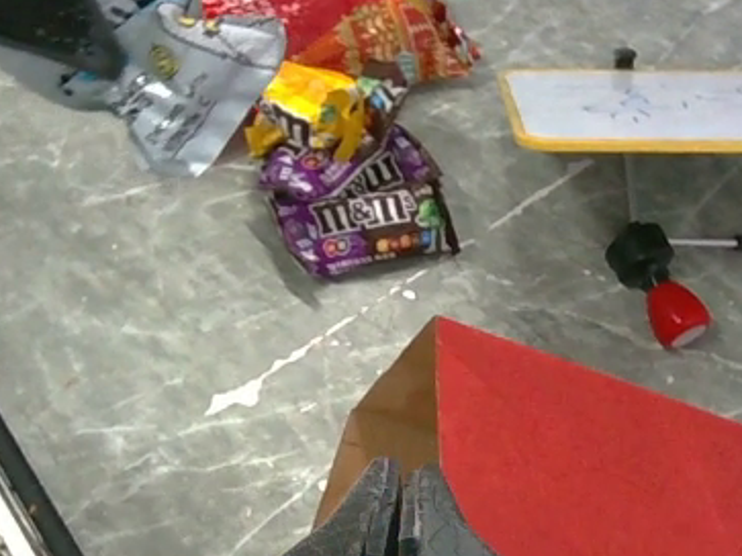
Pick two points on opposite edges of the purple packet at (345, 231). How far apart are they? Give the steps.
True size ≈ 11.1 cm
Opposite edges: (283, 236), (450, 224)
Size in the image = sqrt((450 - 283)^2 + (236 - 224)^2) = 167 px
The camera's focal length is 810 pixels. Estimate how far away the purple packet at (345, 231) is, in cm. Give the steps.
Distance = focal length * true size / size in the image = 810 * 11.1 / 167 = 53.8 cm
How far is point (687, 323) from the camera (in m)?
0.49
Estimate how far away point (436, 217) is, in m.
0.54
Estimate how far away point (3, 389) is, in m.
0.51
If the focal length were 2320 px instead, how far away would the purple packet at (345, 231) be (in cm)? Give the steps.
Distance = focal length * true size / size in the image = 2320 * 11.1 / 167 = 154.2 cm
